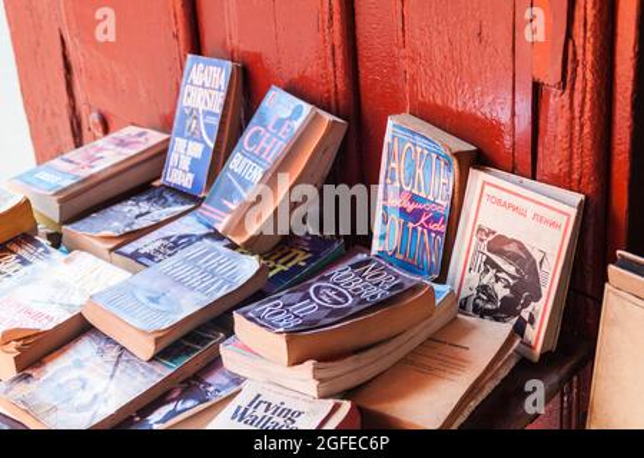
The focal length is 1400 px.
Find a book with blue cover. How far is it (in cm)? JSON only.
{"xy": [175, 296], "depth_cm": 130.7}
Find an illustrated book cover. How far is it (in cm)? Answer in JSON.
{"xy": [515, 255], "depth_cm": 129.6}
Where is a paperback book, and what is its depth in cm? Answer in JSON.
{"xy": [341, 365], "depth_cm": 119.3}
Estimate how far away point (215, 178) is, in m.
1.565
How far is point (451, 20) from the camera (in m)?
1.314
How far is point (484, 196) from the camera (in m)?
1.316
